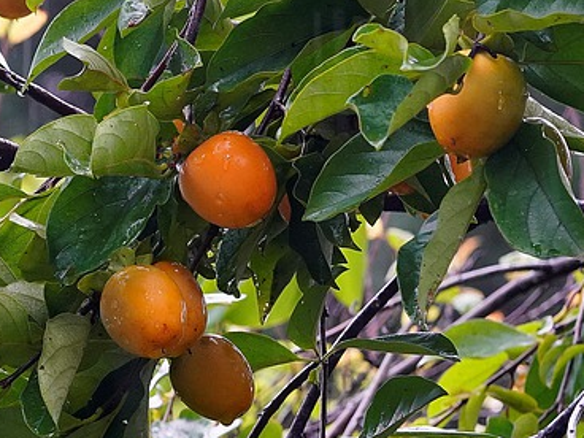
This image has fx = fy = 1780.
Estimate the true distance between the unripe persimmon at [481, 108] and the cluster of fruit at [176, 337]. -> Measured in 3D, the distance from the unripe persimmon at [481, 108] to the cluster of fruit at [176, 337] is 0.239 m.
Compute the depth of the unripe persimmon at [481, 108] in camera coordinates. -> In camera coordinates, the unripe persimmon at [481, 108] has a depth of 0.963 m.
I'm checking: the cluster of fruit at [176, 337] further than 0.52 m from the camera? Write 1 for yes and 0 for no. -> 1
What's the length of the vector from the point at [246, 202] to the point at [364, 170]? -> Taking depth into account, the point at [246, 202] and the point at [364, 170] are 0.075 m apart.
